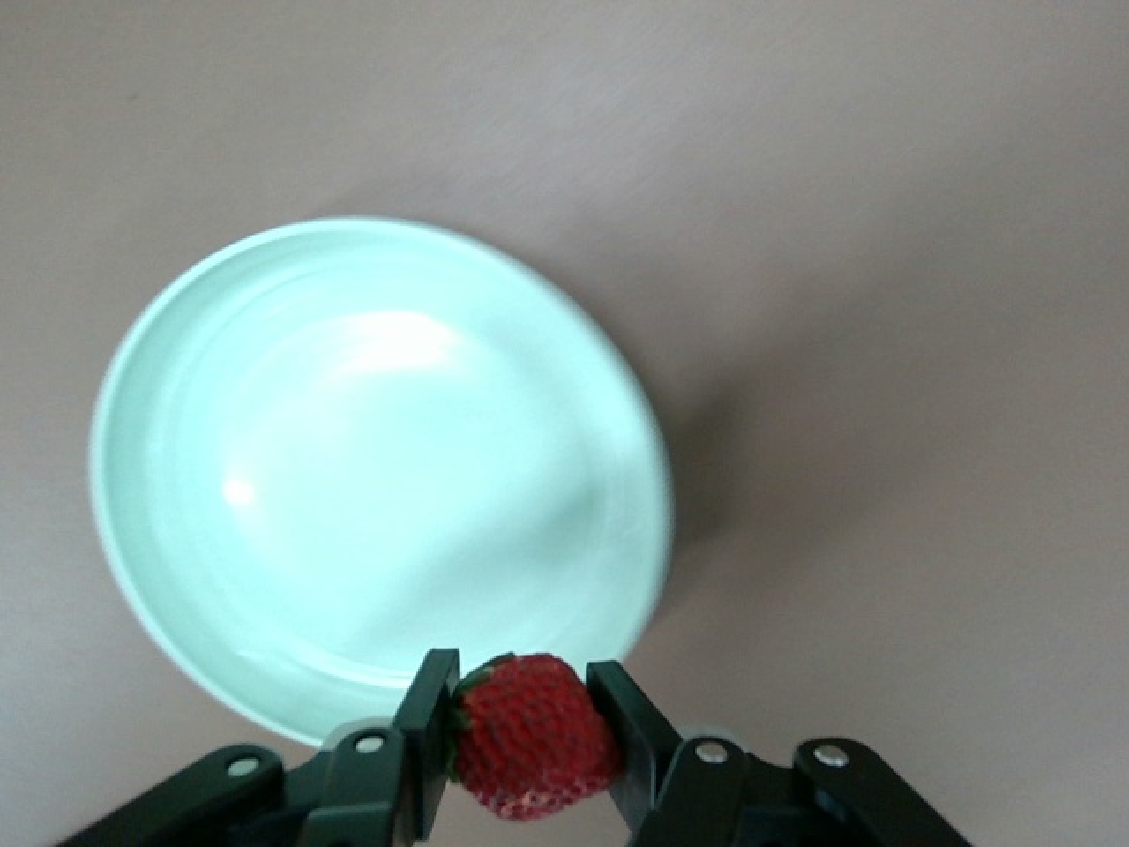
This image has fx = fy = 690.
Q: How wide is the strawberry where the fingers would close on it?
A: 1.2 inches
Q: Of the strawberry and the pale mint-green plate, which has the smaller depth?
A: the strawberry
